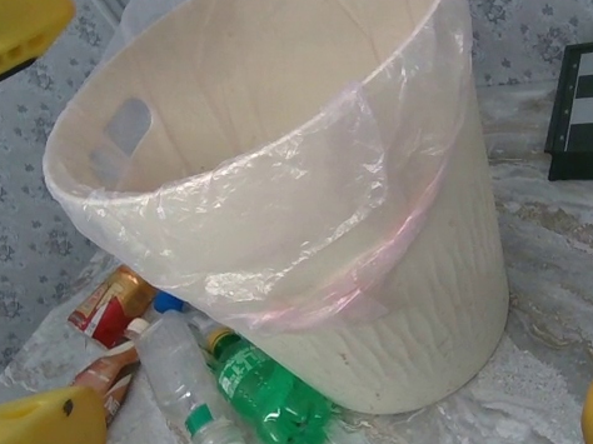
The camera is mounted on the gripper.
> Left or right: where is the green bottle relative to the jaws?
left
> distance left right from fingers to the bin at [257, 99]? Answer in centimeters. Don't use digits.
seven centimetres to the left
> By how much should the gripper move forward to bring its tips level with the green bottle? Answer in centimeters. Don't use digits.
twenty-two centimetres
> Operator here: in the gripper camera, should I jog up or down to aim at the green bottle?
down
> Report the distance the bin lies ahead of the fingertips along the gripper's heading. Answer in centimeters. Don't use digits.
thirty-seven centimetres
